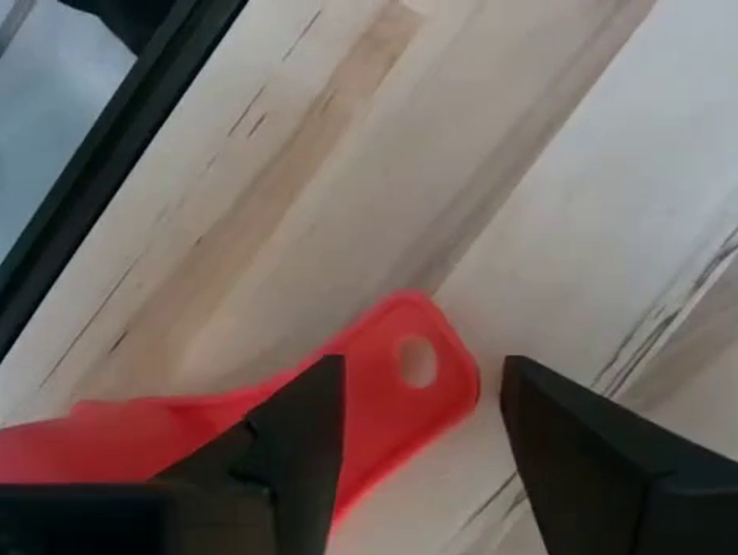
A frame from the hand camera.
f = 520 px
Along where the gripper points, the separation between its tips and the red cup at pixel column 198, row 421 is 0.4 inches.
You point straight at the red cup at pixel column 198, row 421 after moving 2.2 inches left and 0.8 inches down.
